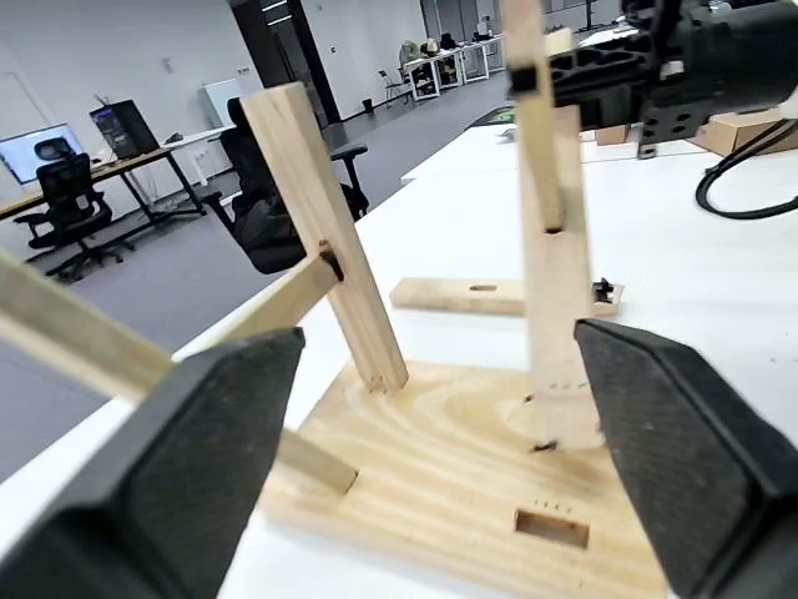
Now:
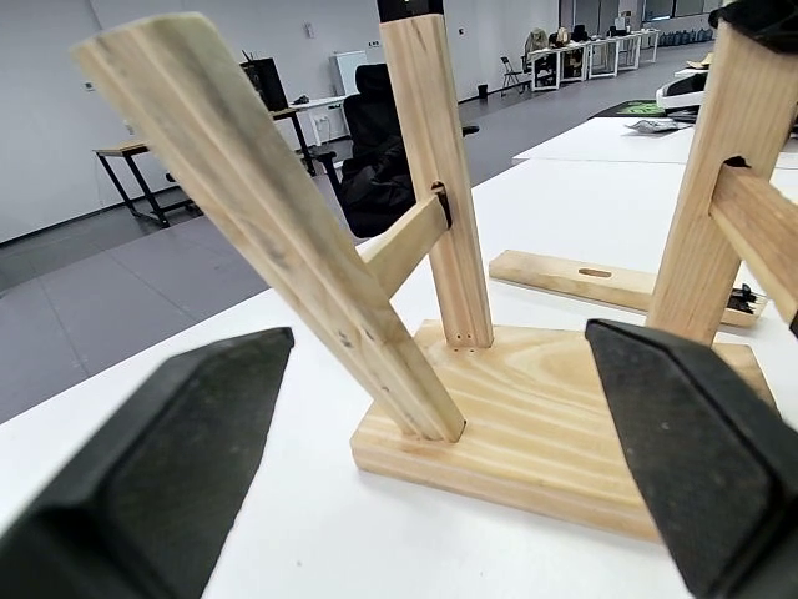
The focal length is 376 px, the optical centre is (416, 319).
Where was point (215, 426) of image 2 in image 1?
on the gripper
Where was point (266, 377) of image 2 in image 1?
on the gripper
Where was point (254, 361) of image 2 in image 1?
on the gripper
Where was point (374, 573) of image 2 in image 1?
out of view
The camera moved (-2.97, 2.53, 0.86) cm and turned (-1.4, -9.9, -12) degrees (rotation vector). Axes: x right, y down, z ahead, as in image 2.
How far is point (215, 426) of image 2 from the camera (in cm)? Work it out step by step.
Same point in image 1: it moves with the camera, so can't triangulate
Estimated depth ≈ 6.7 cm
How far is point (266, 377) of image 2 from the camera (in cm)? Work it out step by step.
Same point in image 1: it moves with the camera, so can't triangulate
Estimated depth ≈ 8.7 cm
